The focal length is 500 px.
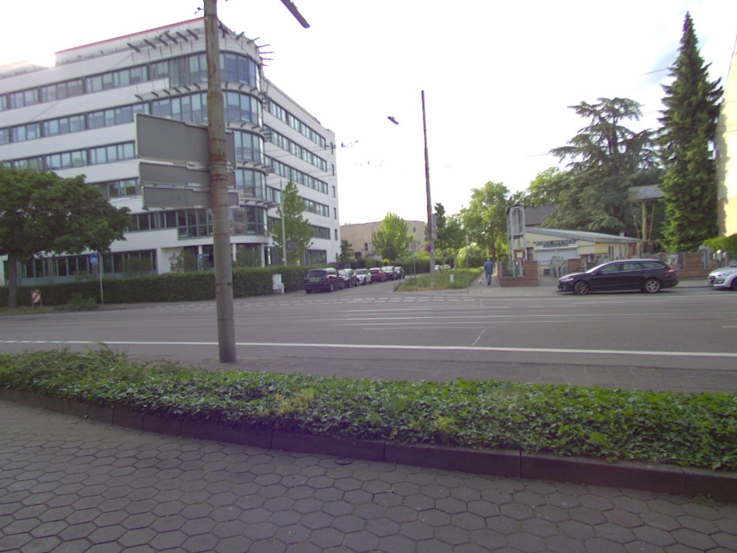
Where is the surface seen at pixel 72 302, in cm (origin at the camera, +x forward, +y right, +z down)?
(3392, -2108, 179)

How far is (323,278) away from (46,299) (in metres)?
20.4

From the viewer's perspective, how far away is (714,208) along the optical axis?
42.0 m

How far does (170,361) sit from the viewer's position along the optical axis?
988 centimetres

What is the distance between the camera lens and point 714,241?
1460 inches

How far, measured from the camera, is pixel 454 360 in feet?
30.5

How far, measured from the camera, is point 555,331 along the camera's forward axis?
12.1m

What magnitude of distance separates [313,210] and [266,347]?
177 ft

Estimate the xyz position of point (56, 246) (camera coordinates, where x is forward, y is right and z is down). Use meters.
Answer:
(27.94, -18.39, -1.72)

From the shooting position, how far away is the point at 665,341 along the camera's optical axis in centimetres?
1017

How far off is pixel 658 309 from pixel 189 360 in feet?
43.3

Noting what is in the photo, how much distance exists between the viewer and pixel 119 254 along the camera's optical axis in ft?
138

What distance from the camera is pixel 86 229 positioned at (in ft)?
95.8

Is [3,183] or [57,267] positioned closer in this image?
[3,183]

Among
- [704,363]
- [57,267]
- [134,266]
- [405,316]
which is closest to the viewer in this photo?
[704,363]

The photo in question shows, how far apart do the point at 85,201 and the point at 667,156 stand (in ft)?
142

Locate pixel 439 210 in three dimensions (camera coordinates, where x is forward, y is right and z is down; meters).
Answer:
(40.08, 5.52, -5.10)

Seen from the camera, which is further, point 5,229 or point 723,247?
point 723,247

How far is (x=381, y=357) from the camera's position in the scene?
9.93 metres

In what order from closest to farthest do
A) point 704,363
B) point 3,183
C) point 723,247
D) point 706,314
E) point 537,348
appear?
point 704,363 < point 537,348 < point 706,314 < point 3,183 < point 723,247

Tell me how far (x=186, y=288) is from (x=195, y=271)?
21.7ft

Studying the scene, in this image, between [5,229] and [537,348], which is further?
[5,229]

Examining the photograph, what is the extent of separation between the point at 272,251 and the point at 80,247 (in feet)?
76.2
